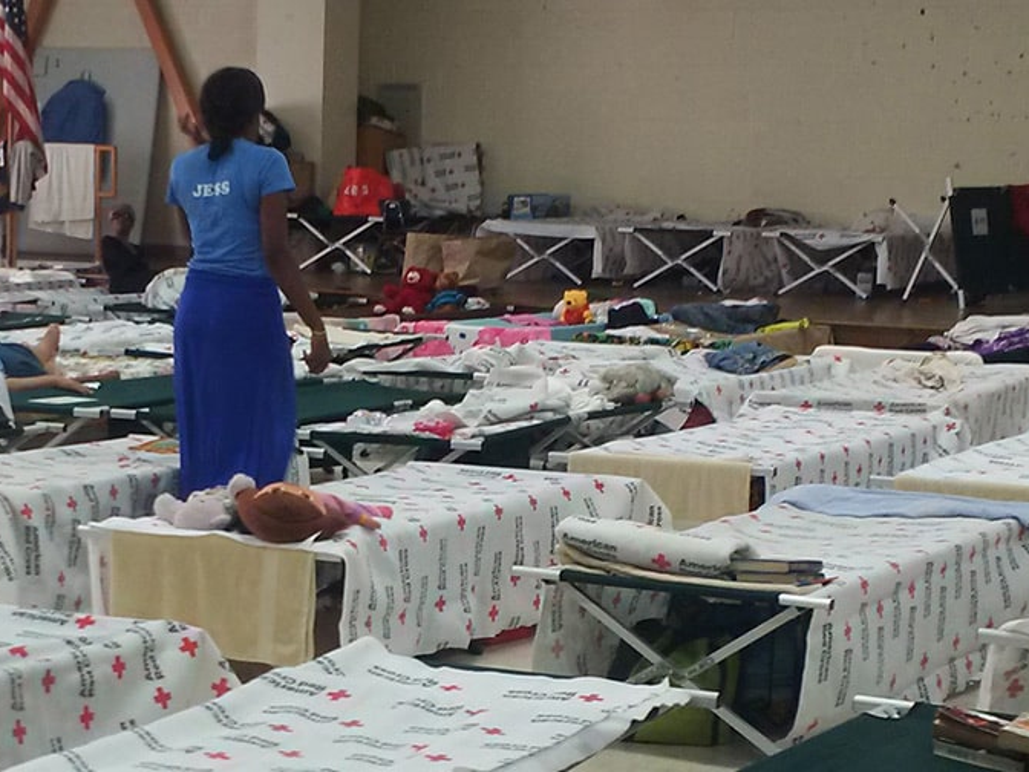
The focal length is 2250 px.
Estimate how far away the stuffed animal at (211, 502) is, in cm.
468.8
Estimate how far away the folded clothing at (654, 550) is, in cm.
421.5
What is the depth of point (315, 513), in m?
4.531
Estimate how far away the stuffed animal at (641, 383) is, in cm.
705.1
